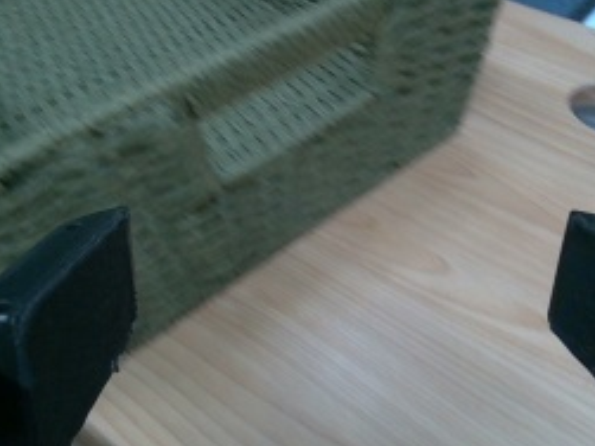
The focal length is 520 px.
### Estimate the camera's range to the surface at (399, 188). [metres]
Roughly 0.280 m.

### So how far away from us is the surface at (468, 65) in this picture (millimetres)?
262 mm, roughly.

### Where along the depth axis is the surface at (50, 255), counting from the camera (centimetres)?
Roughly 7.6 cm from the viewpoint.

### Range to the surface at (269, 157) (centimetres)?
About 20.0 cm from the camera.

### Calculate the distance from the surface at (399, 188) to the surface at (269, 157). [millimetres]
Roughly 104 mm.

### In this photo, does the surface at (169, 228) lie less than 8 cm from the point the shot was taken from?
No

